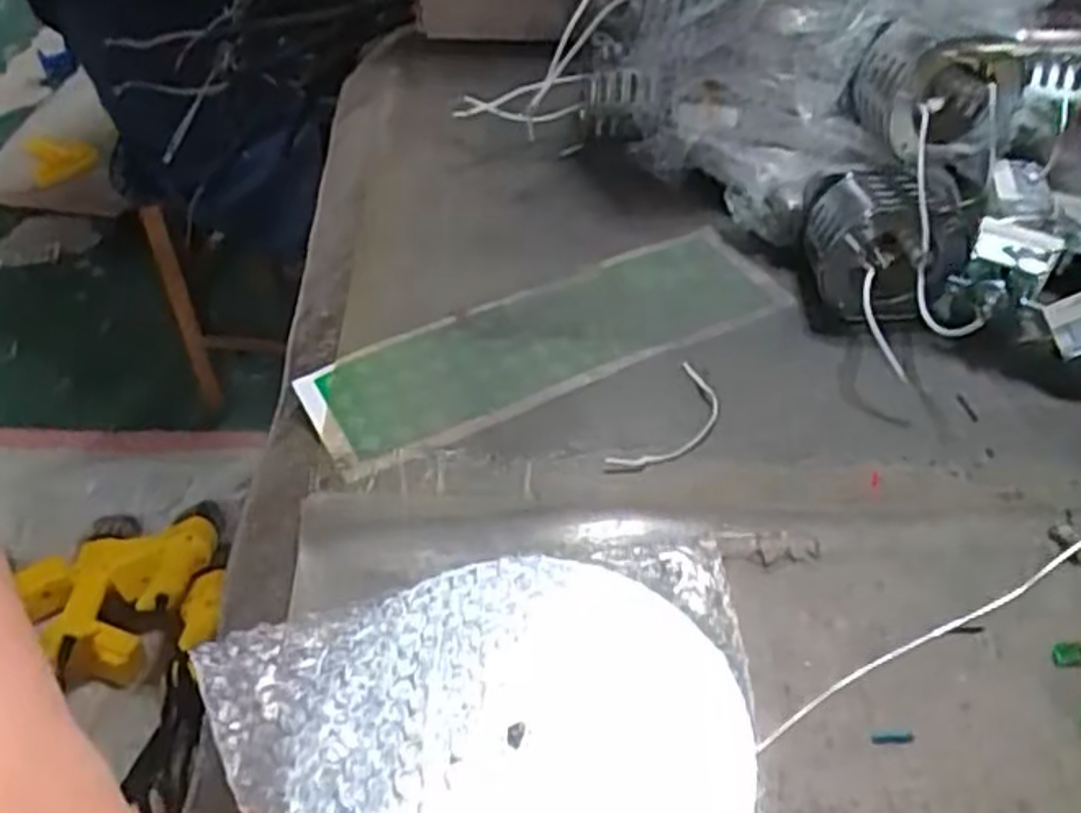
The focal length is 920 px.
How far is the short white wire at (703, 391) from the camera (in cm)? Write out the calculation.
Opposite edges: (691, 365), (606, 471)
Actual size ≈ 5.0 cm
Size in pixels = √((691 − 606)² + (471 − 365)²) = 136 px
Distance from the camera = focal length × actual size / size in pixels = 920 × 5.0 / 136 = 33.8 cm
